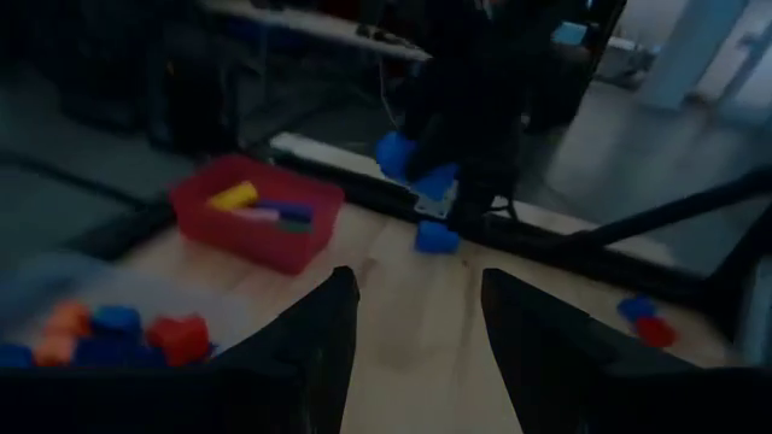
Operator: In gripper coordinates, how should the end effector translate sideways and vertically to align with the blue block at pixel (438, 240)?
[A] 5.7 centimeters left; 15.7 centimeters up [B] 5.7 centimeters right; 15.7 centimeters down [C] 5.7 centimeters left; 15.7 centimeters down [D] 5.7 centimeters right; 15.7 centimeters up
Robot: B
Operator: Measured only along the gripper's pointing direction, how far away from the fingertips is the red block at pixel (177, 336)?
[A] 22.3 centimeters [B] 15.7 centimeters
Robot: B
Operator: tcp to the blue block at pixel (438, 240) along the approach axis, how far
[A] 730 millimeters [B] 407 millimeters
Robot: B
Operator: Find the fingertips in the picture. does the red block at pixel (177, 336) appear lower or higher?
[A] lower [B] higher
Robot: A
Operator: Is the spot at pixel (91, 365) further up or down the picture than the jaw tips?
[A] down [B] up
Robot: A
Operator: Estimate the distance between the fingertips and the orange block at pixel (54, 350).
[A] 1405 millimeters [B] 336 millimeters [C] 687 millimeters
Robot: B
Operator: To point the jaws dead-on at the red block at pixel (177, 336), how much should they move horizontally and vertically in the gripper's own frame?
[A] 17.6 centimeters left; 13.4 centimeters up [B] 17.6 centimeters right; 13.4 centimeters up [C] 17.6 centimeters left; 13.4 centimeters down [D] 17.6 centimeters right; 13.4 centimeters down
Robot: C
